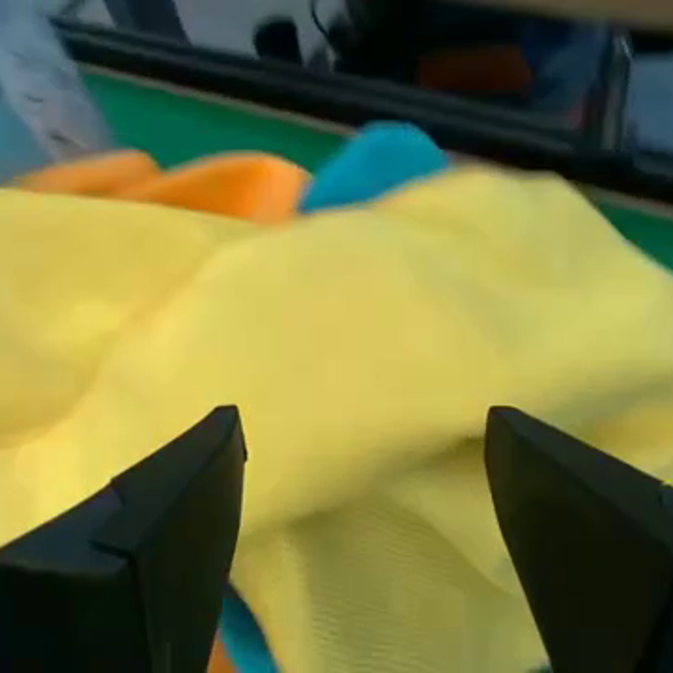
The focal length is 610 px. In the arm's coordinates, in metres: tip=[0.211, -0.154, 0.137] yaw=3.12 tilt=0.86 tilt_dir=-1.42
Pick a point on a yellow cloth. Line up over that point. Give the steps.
Yellow cloth: pixel (331, 337)
Spot straight below the gripper: (394, 512)
Error right in the picture ≈ -0.013 m
Error up in the picture ≈ 0.043 m
Picture right, in the arm's axes = (cos(yaw), sin(yaw)) = (cos(3.12), sin(3.12)) = (-1.000, 0.022)
Picture up, in the arm's axes = (-sin(yaw), cos(yaw)) = (-0.022, -1.000)
Move = error right · picture right + error up · picture up = -0.013 · (-1.000, 0.022) + 0.043 · (-0.022, -1.000) = (0.012, -0.043) m
New position = tip + move = (0.211, -0.154) + (0.012, -0.043) = (0.223, -0.197) m
Length of the move = √(0.012² + (-0.043)²) = 0.045 m
Lined up before moving (within 0.02 m)? 0.045 ≥ 0.02, so no
